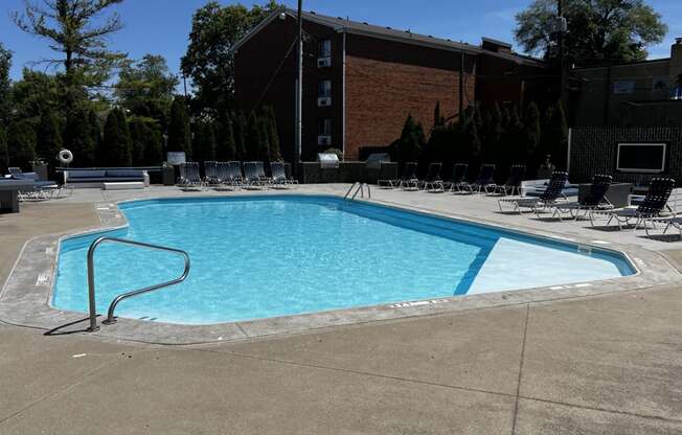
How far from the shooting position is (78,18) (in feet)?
104

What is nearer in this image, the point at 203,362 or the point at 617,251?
the point at 203,362

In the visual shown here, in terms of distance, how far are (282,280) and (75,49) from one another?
97.9ft

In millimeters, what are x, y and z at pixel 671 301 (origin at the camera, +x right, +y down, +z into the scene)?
(3583, 914, 5930)

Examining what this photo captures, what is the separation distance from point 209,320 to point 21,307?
2100 millimetres

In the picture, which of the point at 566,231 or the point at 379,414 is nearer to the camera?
the point at 379,414

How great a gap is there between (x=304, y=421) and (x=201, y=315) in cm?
419

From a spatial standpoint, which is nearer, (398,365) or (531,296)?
(398,365)

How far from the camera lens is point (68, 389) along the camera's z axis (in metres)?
3.64

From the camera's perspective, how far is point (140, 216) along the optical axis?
15734 mm

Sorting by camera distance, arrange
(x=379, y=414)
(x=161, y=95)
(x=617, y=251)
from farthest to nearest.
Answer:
(x=161, y=95), (x=617, y=251), (x=379, y=414)

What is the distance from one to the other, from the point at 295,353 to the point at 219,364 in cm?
60

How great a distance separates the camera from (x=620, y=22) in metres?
44.3

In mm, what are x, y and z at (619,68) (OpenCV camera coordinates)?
(17082, -9134, 33469)

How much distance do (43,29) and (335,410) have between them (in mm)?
34247

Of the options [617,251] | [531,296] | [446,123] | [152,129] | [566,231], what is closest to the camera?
[531,296]

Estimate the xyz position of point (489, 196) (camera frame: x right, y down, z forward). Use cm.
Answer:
(529, -77, 1952)

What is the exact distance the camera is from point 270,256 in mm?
10633

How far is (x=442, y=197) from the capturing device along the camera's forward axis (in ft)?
63.1

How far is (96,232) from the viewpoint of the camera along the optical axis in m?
11.2

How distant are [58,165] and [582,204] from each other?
21.1 m

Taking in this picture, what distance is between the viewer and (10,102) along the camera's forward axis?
40.4 m

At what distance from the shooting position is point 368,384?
3756 mm
